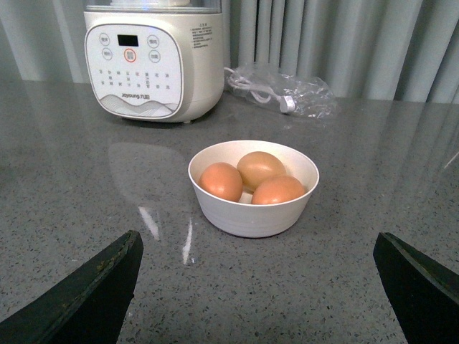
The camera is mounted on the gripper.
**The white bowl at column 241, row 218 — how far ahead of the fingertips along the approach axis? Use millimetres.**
Looking down the gripper's axis, the fingertips are behind the white bowl at column 241, row 218 by 104 mm.

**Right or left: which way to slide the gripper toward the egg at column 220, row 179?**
Relative to the gripper, the egg at column 220, row 179 is on the left.

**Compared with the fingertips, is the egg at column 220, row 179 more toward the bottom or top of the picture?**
The egg at column 220, row 179 is closer to the top edge than the fingertips.

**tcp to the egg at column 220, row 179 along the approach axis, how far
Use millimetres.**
The axial distance from the jaws to the egg at column 220, row 179 is 147 mm.

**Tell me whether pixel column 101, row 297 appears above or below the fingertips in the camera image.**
Pixel column 101, row 297 appears below the fingertips in the camera image.

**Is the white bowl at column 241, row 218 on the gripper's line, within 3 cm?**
No

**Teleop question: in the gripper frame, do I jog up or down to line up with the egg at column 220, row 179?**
To aim directly at the egg at column 220, row 179, the end effector must shift, in its own frame, down.

